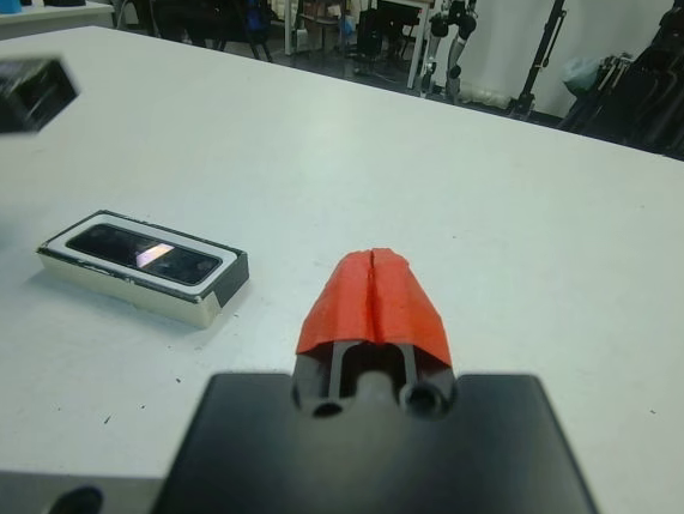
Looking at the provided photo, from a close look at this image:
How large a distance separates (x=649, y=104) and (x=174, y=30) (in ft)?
9.448

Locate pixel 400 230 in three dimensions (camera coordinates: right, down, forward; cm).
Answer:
(4.8, -2.1, 29.3)

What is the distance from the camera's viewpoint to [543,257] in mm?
280

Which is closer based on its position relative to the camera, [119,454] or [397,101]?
[119,454]

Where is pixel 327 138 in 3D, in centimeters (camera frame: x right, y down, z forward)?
(-1.6, -13.6, 43.2)

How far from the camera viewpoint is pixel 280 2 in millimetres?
3280

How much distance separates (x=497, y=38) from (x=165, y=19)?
239.5 centimetres

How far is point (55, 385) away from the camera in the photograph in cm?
16.5

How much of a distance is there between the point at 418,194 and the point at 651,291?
206mm

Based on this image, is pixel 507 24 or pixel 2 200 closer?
pixel 2 200

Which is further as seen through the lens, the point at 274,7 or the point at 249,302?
the point at 274,7

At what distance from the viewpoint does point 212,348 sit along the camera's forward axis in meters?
0.188

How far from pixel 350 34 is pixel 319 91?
3.439 metres

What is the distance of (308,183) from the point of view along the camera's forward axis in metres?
0.342

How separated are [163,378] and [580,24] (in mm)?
3410

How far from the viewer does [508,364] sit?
0.631 feet

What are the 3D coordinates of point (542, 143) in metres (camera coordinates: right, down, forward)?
(0.279, -0.158, 0.495)

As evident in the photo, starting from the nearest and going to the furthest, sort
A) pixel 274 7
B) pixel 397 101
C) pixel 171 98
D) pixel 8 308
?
pixel 8 308, pixel 171 98, pixel 397 101, pixel 274 7

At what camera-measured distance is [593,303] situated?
24.0cm

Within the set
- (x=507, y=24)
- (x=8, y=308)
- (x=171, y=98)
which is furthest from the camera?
(x=507, y=24)

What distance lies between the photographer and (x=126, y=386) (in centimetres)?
16.7

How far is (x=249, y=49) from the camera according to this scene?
3093 mm

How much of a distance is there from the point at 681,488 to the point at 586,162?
42.0cm
